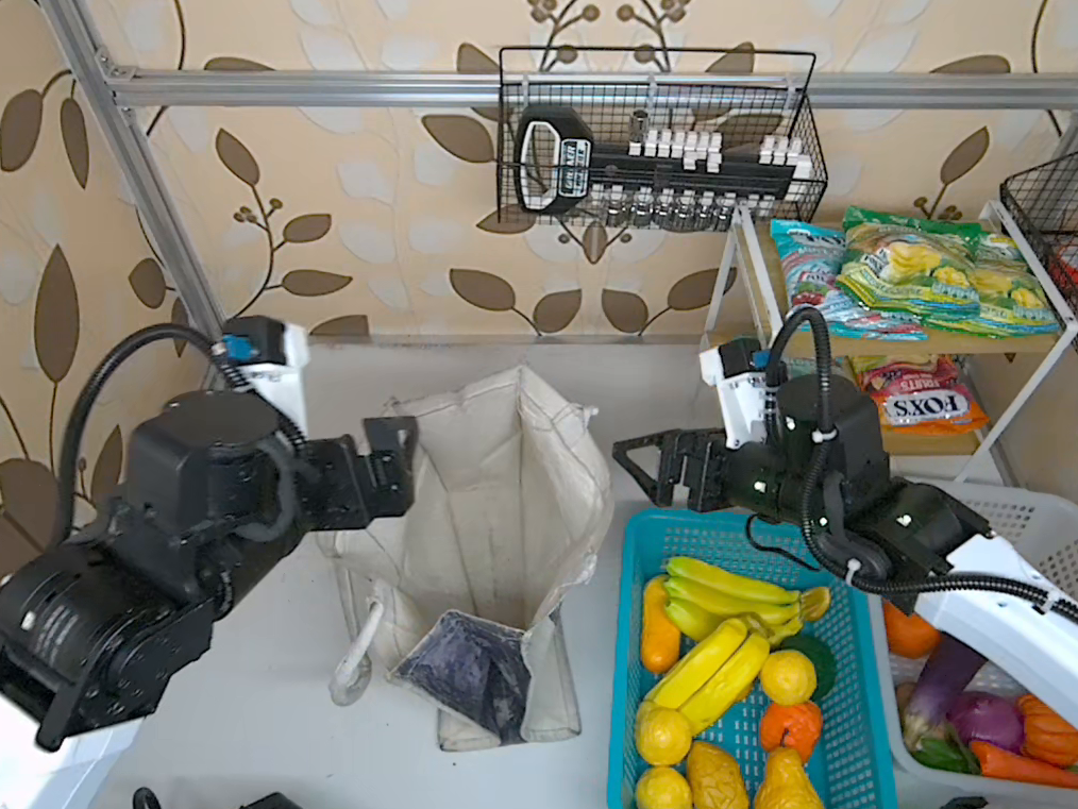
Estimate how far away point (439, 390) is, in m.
1.149
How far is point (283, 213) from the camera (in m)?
1.089
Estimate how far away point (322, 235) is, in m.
1.120
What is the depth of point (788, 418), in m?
0.564
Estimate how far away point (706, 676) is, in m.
0.809
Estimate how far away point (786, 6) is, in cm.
88.3
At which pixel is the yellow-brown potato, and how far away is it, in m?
(717, 773), 0.779 m
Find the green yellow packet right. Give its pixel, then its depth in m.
(1012, 299), 0.762 m
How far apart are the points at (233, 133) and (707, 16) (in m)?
0.602
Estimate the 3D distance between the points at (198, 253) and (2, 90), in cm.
36.6
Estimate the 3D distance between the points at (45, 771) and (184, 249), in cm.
91.4
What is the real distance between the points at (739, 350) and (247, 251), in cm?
79.2
